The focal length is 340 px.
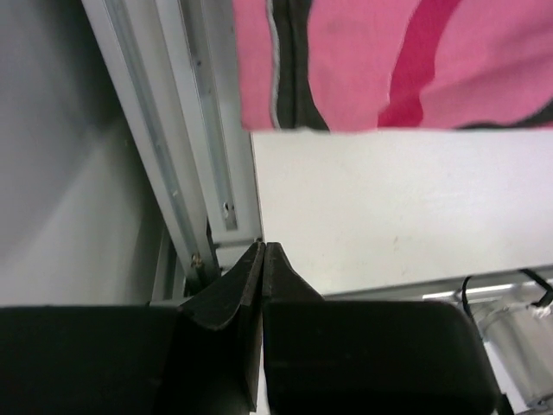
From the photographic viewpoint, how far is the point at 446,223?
0.233 metres

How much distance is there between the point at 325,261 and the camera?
0.817 feet

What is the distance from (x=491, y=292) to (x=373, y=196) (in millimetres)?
183

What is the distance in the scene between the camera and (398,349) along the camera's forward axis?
0.103ft

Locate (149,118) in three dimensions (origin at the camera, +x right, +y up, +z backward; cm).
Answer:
(-7.7, 5.9, -20.5)

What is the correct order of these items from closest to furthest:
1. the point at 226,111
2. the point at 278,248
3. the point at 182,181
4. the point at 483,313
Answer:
1. the point at 278,248
2. the point at 226,111
3. the point at 182,181
4. the point at 483,313

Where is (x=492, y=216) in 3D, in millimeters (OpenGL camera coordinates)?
(152, 0, -234)

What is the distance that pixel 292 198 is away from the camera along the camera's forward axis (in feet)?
0.663

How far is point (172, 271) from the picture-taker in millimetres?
321

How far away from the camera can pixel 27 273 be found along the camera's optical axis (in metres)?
0.191

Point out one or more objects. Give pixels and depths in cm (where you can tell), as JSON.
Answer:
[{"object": "cloth hem", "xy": [352, 127]}, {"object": "metal rail", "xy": [173, 147], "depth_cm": 21.2}]

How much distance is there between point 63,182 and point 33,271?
0.059 m

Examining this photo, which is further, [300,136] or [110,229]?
[110,229]

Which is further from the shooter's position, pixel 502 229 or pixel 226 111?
pixel 502 229

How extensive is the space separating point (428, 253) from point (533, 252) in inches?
3.76

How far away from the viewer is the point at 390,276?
0.272 m

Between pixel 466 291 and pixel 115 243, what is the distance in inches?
12.21

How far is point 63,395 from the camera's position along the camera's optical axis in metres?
0.029
